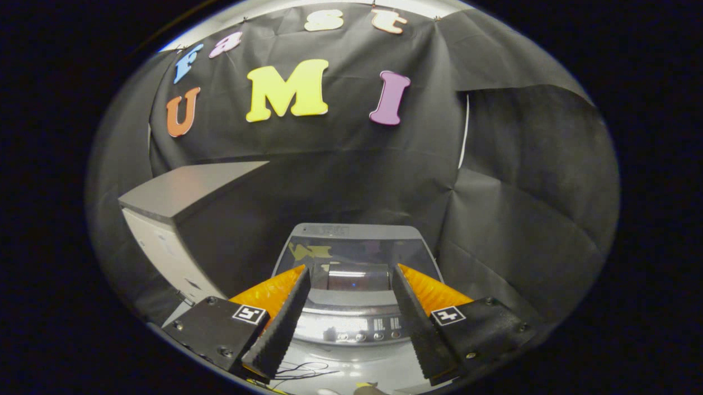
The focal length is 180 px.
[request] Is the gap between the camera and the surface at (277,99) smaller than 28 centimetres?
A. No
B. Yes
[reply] A. No
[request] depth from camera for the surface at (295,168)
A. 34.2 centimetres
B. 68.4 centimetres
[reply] B. 68.4 centimetres
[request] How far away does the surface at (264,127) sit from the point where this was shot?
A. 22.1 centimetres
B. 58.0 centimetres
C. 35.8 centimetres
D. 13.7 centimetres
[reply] B. 58.0 centimetres
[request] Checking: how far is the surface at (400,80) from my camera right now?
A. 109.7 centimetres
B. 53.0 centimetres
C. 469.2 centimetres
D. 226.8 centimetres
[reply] B. 53.0 centimetres
